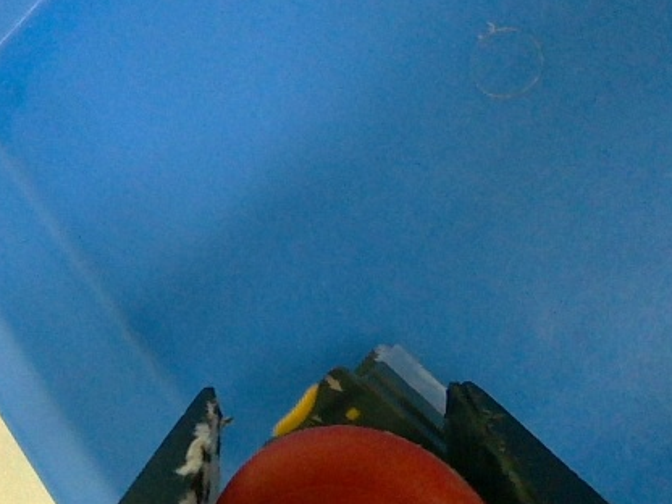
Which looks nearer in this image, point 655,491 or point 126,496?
point 126,496

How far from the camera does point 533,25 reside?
0.498 ft

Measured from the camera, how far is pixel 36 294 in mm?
153

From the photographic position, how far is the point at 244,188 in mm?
162

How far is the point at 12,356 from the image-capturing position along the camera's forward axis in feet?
0.450

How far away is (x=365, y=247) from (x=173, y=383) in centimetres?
5.8

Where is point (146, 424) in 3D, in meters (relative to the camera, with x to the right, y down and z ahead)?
(-0.044, 0.040, 0.149)

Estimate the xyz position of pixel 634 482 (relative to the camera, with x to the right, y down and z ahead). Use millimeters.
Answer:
(60, 46, 135)

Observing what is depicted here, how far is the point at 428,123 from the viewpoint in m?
0.154

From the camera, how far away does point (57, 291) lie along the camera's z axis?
159 mm

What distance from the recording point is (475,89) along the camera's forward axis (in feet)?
0.500

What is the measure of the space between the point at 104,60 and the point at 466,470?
0.142m

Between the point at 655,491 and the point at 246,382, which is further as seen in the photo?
the point at 246,382

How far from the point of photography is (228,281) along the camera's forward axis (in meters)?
0.159

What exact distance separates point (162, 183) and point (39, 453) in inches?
2.84

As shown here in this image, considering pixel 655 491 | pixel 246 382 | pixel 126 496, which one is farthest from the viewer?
pixel 246 382

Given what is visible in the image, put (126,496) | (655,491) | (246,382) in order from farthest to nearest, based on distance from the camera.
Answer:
(246,382) > (655,491) > (126,496)

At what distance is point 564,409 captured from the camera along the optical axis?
13.9 centimetres

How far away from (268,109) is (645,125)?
0.085 metres

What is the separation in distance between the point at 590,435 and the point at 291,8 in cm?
12.1

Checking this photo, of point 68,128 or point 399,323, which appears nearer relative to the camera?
point 399,323

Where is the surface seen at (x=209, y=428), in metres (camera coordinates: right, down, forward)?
(-0.017, 0.023, 0.084)

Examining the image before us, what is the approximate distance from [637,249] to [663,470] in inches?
1.76
